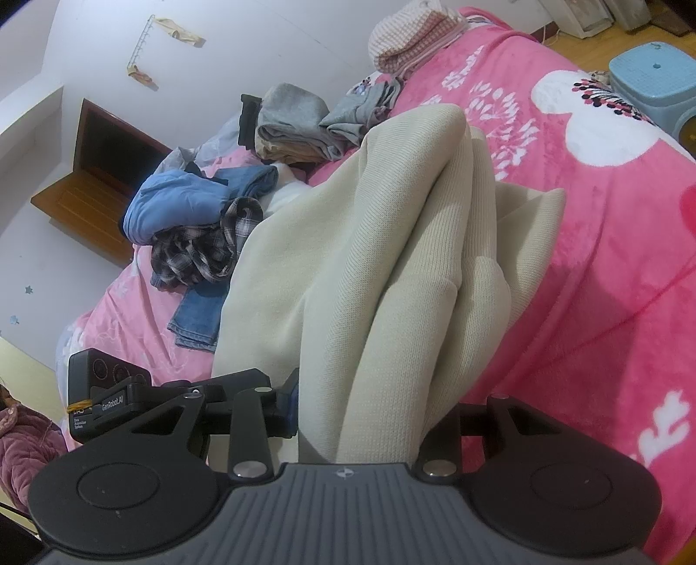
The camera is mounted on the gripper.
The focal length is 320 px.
<question>Is the point at [189, 240] farther from the camera than the sweater at pixel [391, 260], or is it the other way around? Tell me briefly.</question>
<answer>Probably the point at [189, 240].</answer>
<question>Do you think the point at [159, 131] or the point at [192, 334] is closer to the camera? Answer in a sentence.</question>
<answer>That would be the point at [192, 334].</answer>
<question>How far is the point at [152, 196] beyond the point at [386, 340] as seen from the camera? Measure in inches. Tell me briefly.</question>
<answer>by 19.1 inches</answer>
